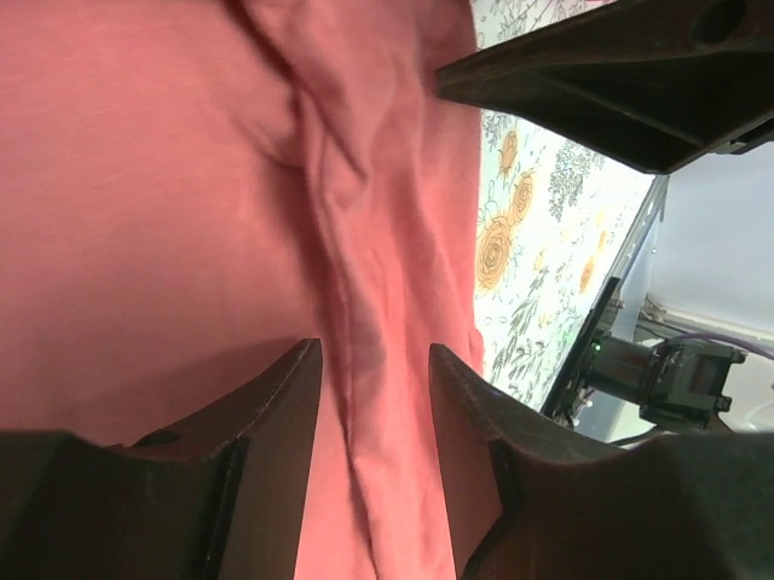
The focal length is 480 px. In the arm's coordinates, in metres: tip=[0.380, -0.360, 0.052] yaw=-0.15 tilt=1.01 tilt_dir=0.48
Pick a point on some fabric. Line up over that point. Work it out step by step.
Fabric: pixel (237, 180)
Where the gripper would land: (345, 341)
Gap right in the image ≈ -0.028 m
Gap up in the image ≈ 0.053 m
Image right, in the arm's axes = (cos(yaw), sin(yaw)) = (cos(-0.15), sin(-0.15)) = (0.989, -0.149)
Image up, in the arm's axes = (-sin(yaw), cos(yaw)) = (0.149, 0.989)
Move = gap right × image right + gap up × image up = -0.028 × (0.989, -0.149) + 0.053 × (0.149, 0.989) = (-0.020, 0.057) m
New position = tip + move = (0.380, -0.360) + (-0.020, 0.057) = (0.360, -0.303) m
Length of the move = √((-0.020)² + 0.057²) = 0.060 m
Lined up already (within 0.02 m)? 0.060 ≥ 0.02, so no
